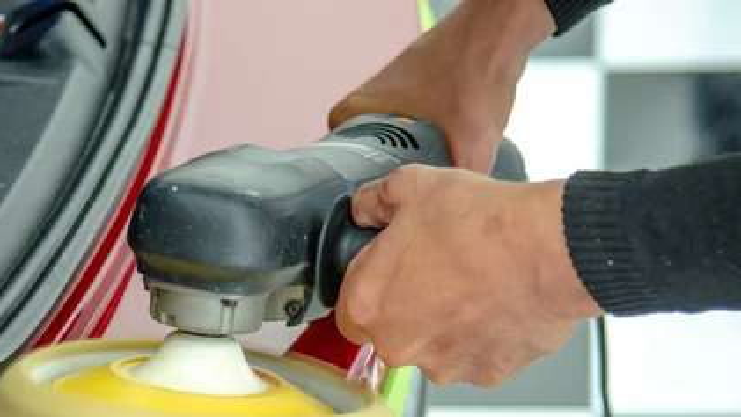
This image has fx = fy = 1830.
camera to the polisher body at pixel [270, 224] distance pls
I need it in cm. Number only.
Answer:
81.7
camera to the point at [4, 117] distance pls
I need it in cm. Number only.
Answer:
109.7
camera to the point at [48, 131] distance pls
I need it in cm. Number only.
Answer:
106.1
